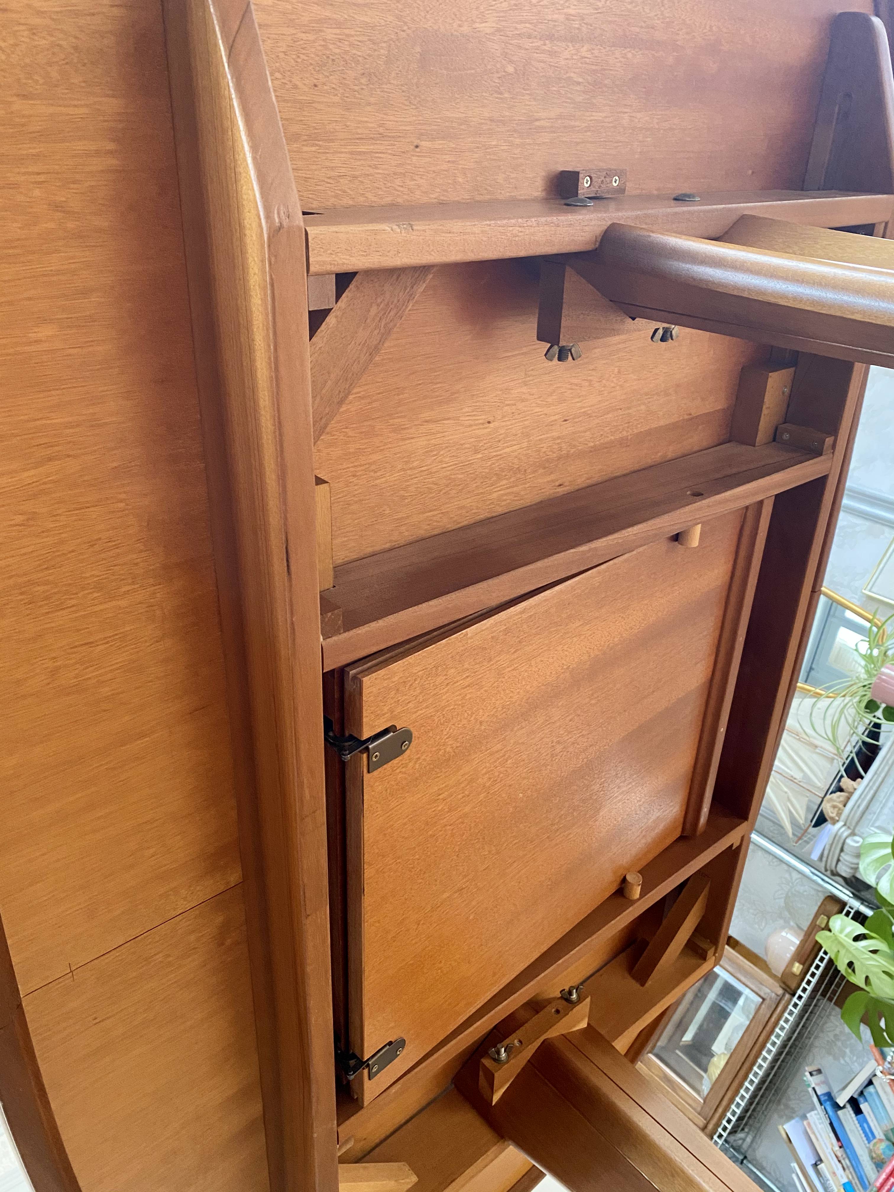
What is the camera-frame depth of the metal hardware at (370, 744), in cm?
64.1
